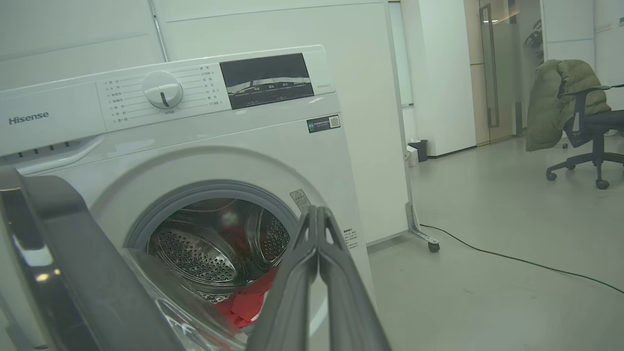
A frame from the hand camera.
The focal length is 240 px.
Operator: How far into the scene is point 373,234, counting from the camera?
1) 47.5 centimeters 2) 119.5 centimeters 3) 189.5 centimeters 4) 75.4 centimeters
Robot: 2
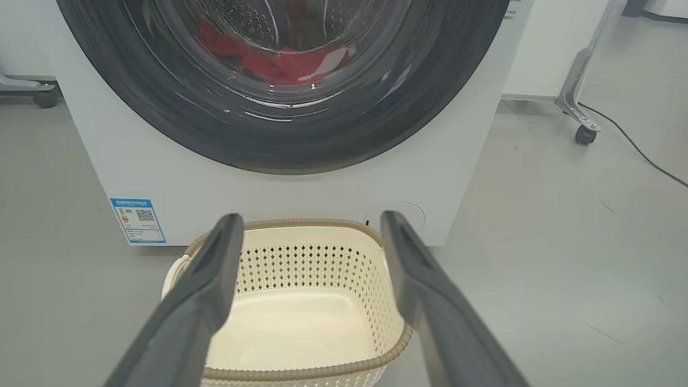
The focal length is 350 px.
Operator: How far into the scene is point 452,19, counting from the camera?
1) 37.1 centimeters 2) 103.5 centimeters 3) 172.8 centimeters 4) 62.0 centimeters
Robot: 1
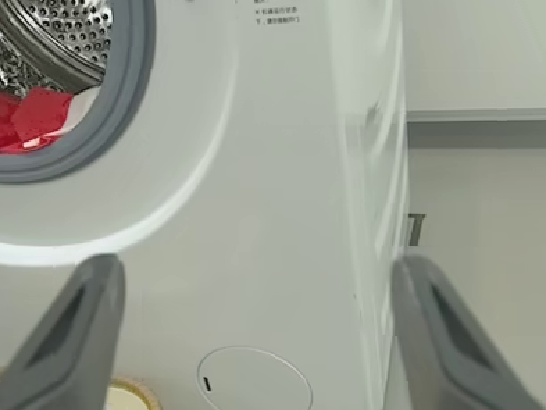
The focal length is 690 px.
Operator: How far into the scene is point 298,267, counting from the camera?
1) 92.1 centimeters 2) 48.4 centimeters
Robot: 2
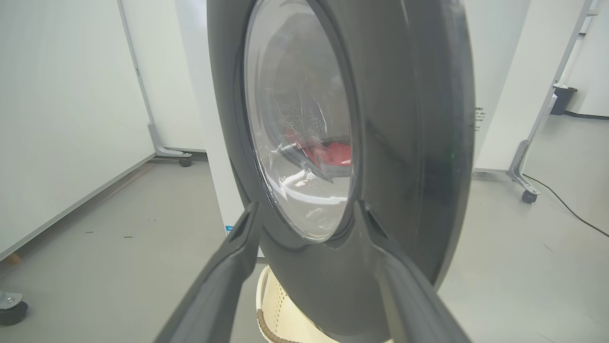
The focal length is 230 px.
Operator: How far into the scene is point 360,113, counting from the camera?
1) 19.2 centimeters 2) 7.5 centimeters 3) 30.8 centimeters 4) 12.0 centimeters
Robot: 4
